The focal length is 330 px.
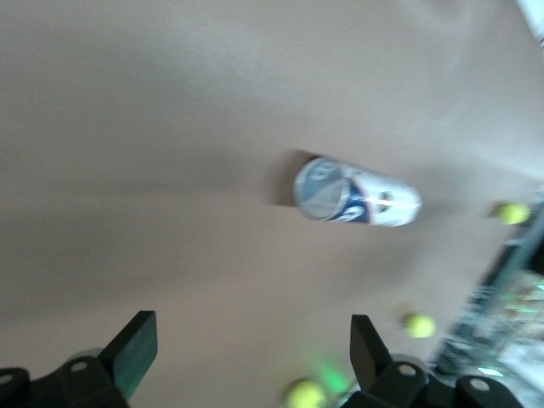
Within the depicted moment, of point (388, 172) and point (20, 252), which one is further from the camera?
point (388, 172)

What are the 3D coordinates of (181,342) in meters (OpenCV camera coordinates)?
(-0.120, 0.173, 0.423)

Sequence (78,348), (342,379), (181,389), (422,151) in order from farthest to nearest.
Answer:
1. (342,379)
2. (422,151)
3. (181,389)
4. (78,348)

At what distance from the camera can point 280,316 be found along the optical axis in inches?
21.36

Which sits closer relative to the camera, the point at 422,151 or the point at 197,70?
the point at 197,70

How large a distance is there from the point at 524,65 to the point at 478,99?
17.0cm

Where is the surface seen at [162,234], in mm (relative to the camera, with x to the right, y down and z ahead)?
(-113, 27, 334)

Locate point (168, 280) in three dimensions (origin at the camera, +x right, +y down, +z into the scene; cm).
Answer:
(-11.8, 8.1, 36.6)

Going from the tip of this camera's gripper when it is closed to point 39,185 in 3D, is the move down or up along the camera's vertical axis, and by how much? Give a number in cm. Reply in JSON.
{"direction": "up", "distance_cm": 7.9}

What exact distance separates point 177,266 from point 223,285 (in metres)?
0.081

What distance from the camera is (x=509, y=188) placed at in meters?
1.049

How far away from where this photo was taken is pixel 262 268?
45.7 cm

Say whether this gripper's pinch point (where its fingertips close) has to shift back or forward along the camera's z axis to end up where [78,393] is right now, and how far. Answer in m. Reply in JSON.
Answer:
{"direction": "back", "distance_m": 0.076}

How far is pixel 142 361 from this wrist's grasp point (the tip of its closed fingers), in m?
0.053

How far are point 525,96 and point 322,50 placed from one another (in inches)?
27.49

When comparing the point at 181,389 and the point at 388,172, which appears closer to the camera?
the point at 181,389

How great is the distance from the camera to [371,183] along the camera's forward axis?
42.0 centimetres

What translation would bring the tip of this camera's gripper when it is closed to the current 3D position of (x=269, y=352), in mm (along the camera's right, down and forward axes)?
(1, 189, 405)

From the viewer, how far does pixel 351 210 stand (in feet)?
1.318

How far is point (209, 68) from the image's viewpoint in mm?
287

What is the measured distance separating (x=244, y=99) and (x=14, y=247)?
0.758 ft

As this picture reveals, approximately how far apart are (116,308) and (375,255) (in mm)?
484

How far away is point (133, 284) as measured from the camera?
33.9 cm

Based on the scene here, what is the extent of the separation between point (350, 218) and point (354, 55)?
196 millimetres

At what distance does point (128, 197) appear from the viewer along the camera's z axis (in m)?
0.295

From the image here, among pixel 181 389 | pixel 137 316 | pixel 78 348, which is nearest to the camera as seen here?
pixel 137 316

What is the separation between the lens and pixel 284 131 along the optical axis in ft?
1.217
